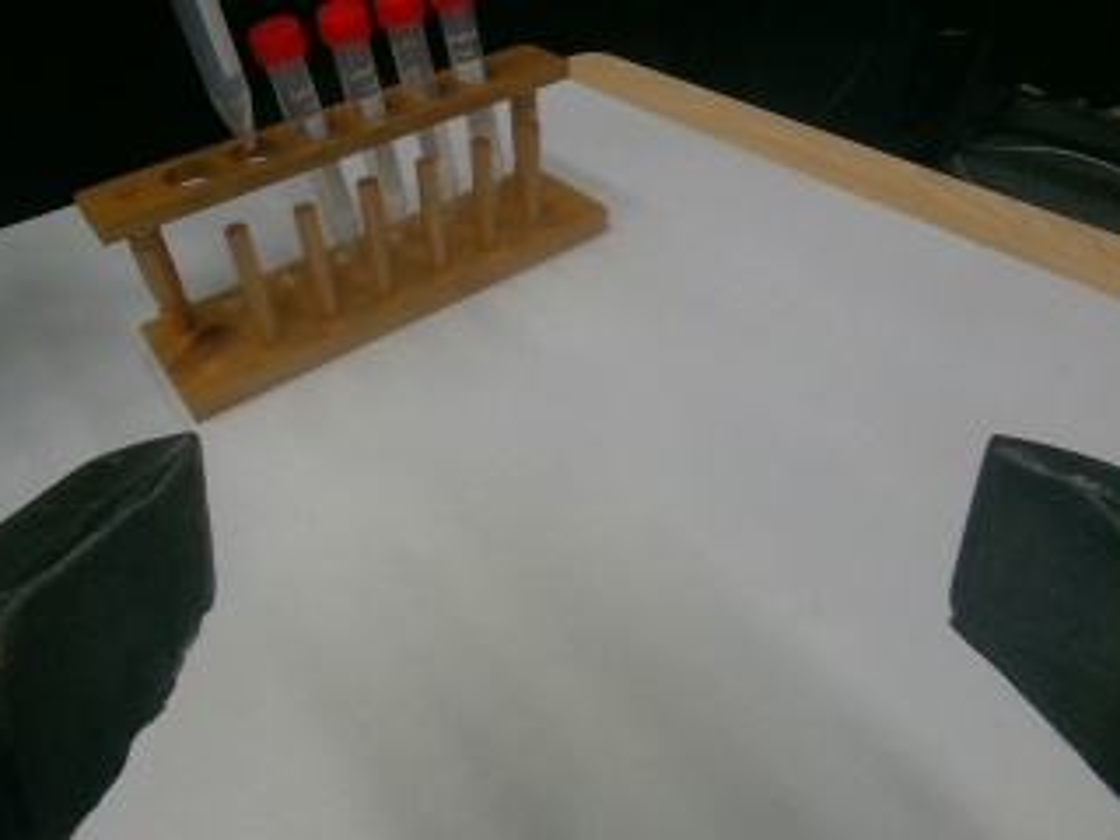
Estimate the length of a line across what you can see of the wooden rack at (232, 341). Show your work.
Actual span ~ 20.7 cm
Edge pixels: (156, 299), (538, 123)
Span in pixels = sqrt((538 - 156)**2 + (299 - 123)**2) = 421 px
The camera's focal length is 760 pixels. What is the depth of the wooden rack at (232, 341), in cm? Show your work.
Distance = focal length * actual span / span in pixels = 760 * 20.7 / 421 = 37.4 cm
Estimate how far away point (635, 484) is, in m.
0.295
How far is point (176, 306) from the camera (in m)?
0.346
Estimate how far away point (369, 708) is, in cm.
23.8
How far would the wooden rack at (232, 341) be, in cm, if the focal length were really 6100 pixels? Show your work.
Distance = focal length * actual span / span in pixels = 6100 * 20.7 / 421 = 299.9 cm
